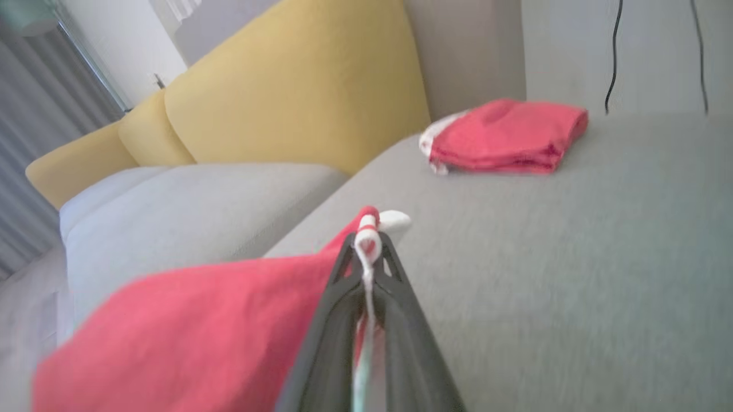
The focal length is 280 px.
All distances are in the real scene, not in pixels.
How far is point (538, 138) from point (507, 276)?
0.586 ft

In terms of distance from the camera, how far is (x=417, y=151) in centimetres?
44.0

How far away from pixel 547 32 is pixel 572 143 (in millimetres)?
670

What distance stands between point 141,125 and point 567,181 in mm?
1873

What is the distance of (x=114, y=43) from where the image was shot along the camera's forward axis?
1.77 meters

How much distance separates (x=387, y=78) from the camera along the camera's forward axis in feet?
2.02

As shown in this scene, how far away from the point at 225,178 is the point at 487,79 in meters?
0.70

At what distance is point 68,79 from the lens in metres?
2.29

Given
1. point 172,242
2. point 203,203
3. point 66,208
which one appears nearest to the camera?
point 172,242

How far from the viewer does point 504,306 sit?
0.17 metres

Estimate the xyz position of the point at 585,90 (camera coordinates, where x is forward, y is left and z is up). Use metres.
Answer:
(0.779, -0.631, 0.368)

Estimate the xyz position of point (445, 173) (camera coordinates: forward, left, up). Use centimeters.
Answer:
(33.8, -9.6, 5.5)

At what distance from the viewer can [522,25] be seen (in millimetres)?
767

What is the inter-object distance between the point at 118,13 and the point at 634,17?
234.6 centimetres

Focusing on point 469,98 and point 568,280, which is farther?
point 469,98

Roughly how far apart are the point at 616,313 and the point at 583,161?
0.609 feet

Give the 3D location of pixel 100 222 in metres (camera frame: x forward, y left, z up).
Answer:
(0.815, 0.808, -0.014)

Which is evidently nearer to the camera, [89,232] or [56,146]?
[89,232]

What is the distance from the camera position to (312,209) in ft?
1.78

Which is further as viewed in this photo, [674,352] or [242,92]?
[242,92]

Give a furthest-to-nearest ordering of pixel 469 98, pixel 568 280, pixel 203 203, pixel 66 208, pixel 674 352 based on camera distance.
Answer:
1. pixel 66 208
2. pixel 469 98
3. pixel 203 203
4. pixel 568 280
5. pixel 674 352

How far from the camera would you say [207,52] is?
4.134ft

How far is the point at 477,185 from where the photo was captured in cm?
29.7
